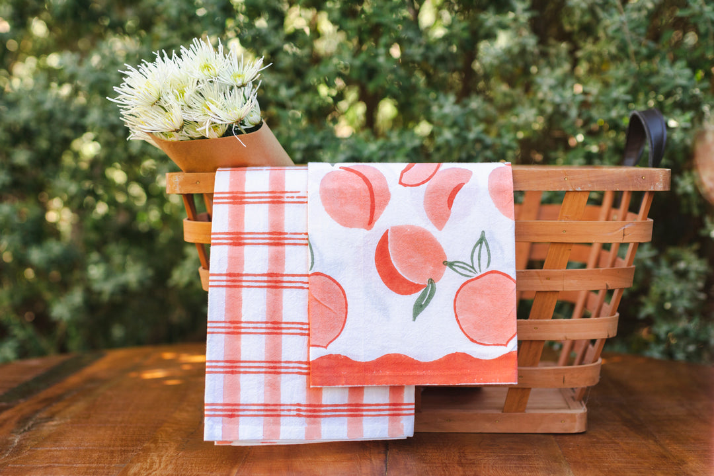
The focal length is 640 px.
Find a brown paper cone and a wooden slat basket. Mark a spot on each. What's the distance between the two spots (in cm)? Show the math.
Brown paper cone: pixel (227, 152), depth ≈ 55.5 cm
Wooden slat basket: pixel (548, 290), depth ≈ 55.7 cm
Difference across the image ≈ 30.6 cm
Depth difference = 55.7 − 55.5 = 0.2 cm
Straight-line distance = √(difference across the image² + depth difference²) = √(30.6² + 0.2²) = 30.6 cm
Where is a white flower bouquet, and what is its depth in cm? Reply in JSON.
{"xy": [199, 109], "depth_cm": 54.1}
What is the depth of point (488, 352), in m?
0.541
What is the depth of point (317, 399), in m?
0.544
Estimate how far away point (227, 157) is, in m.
0.559
